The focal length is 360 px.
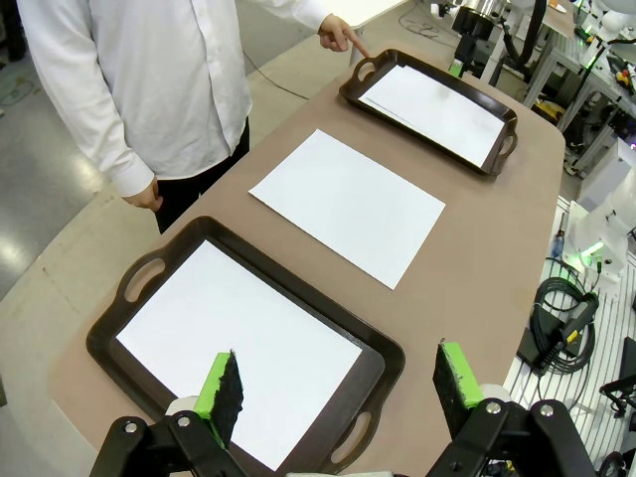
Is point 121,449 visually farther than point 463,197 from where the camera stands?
No

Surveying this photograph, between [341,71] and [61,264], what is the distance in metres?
2.11

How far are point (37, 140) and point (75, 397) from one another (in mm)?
2190

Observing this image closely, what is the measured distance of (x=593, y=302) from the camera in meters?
0.66

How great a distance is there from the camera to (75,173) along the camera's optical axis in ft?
5.44

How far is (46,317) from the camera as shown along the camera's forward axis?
125.8 cm

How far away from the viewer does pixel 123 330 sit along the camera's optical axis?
471 mm

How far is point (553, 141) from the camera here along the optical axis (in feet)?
2.69

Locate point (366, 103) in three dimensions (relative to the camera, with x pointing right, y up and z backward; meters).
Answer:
(0.109, 0.312, -0.762)

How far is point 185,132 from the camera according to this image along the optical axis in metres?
0.69

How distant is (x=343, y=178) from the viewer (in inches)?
25.74

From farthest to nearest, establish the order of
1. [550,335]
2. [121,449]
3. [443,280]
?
[550,335], [443,280], [121,449]

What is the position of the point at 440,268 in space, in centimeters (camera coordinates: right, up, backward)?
(20.8, -4.4, -58.4)

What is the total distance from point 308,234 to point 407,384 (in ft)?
0.93

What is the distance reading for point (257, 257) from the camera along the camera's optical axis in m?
0.54

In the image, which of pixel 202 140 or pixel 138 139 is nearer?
pixel 138 139

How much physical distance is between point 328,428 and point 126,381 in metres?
0.29

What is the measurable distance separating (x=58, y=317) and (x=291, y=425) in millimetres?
1389

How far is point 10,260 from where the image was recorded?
1364mm

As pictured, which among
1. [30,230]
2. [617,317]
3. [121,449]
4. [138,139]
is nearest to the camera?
[121,449]

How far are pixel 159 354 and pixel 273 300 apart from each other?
0.19 meters

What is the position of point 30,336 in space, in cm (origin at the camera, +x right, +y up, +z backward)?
(-129.1, -41.9, -120.4)

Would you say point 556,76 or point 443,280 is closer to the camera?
point 443,280
